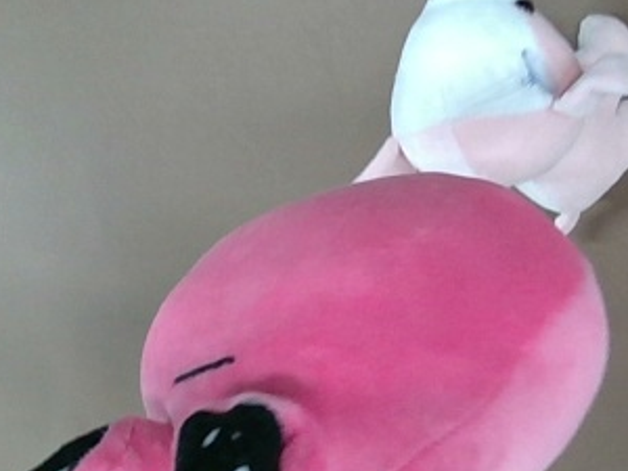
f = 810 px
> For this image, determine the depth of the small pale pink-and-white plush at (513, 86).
Around 404 mm.
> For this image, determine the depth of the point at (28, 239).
Around 982 mm.
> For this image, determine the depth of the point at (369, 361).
Around 237 mm.
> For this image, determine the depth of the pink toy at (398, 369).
Around 237 mm.
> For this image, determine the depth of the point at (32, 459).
Around 1162 mm.
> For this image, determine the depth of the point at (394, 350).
Around 239 mm.
